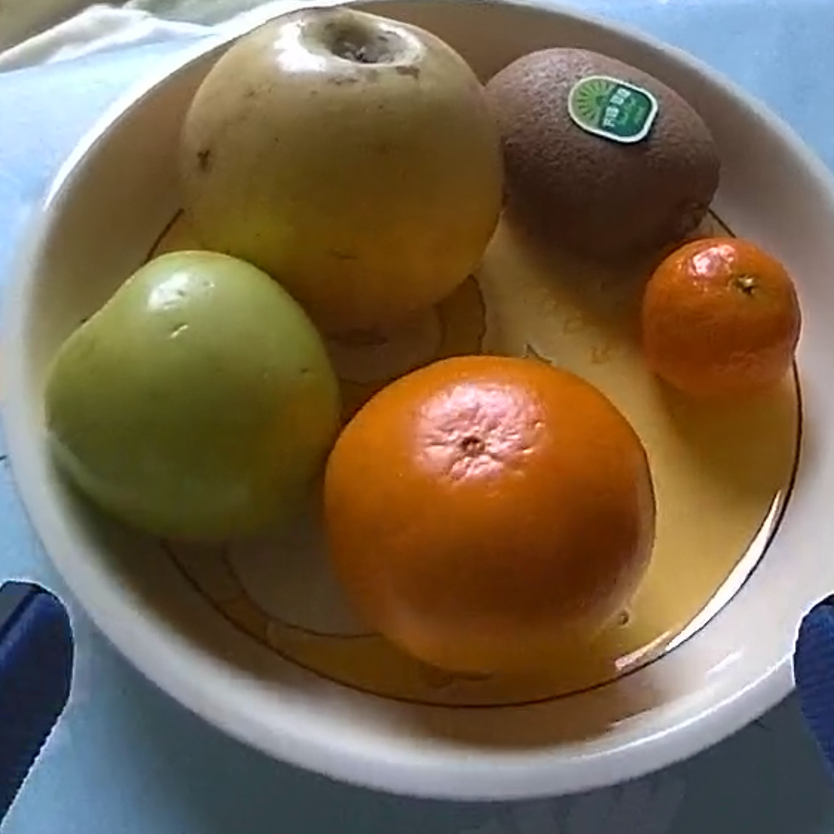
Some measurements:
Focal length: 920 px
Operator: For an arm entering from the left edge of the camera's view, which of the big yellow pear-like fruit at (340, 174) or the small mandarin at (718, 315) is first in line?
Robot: the big yellow pear-like fruit
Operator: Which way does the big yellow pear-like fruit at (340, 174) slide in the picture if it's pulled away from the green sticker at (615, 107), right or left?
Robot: left
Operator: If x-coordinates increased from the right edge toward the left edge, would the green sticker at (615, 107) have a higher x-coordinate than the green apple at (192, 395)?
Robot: no
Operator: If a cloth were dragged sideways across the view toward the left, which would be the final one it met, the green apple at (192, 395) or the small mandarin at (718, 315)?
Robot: the green apple
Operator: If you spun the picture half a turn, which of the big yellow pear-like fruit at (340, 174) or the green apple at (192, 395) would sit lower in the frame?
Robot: the big yellow pear-like fruit
